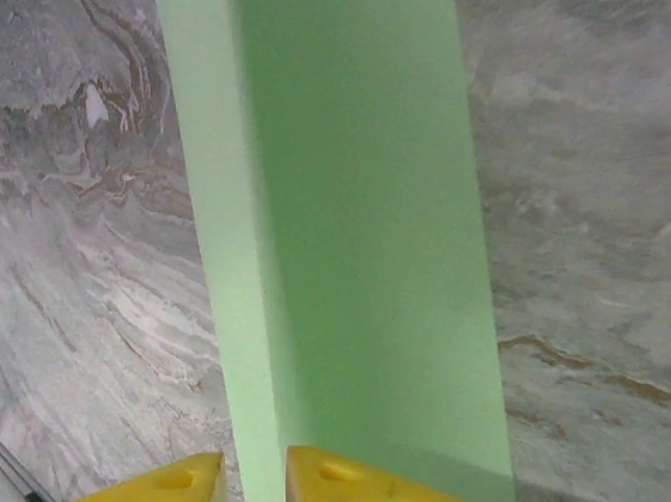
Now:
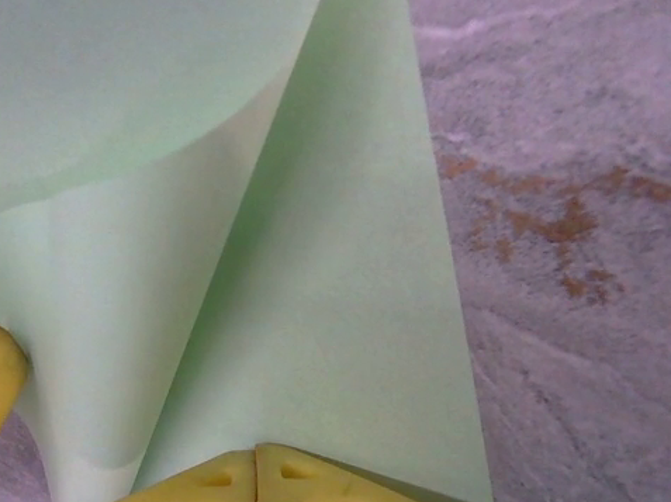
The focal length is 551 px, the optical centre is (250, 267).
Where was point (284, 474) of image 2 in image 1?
on the gripper
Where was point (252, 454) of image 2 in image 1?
on the gripper
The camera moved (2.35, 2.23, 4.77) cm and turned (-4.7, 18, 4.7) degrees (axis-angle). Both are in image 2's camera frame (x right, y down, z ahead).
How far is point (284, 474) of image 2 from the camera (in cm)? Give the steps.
Same point in image 1: it moves with the camera, so can't triangulate
Estimated depth ≈ 8.2 cm
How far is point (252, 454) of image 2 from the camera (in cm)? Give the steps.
Same point in image 1: it moves with the camera, so can't triangulate
Estimated depth ≈ 8.7 cm
